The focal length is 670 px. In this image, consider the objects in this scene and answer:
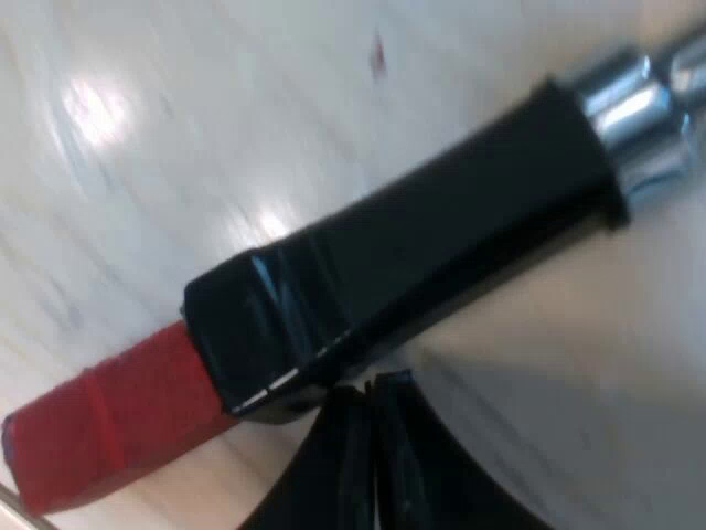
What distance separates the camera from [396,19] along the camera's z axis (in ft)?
0.376

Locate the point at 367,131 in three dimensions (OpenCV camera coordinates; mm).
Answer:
(1, -26, 119)

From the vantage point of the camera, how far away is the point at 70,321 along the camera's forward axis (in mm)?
138

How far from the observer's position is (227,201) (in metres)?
0.127

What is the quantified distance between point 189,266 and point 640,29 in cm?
8.9

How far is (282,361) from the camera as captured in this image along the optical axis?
0.354 feet

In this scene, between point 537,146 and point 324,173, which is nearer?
point 537,146

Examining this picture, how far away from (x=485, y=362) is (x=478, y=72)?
0.051 m

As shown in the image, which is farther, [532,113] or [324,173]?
[324,173]

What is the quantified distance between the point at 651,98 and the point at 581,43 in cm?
1.8

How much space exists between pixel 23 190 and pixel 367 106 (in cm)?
7.1

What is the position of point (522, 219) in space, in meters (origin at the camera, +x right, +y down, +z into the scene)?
(0.023, -0.008, 0.096)

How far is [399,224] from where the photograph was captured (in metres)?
0.100

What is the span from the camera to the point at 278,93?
0.397 ft

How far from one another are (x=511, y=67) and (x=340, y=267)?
4.5 cm

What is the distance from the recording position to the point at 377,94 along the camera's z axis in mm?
118

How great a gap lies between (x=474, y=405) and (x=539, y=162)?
0.049m

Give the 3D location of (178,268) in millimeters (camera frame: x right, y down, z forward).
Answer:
(-36, -2, 131)

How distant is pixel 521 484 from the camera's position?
124 mm

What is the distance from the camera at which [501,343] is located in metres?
0.121
